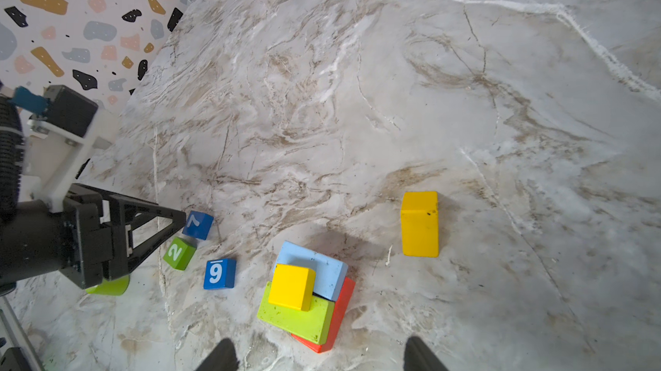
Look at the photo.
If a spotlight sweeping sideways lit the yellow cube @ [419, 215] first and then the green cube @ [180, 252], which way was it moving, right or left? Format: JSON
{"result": "left"}
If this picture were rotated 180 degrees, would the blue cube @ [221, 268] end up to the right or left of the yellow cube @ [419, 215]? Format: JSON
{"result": "right"}
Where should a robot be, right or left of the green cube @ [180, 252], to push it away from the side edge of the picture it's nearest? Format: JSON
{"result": "left"}
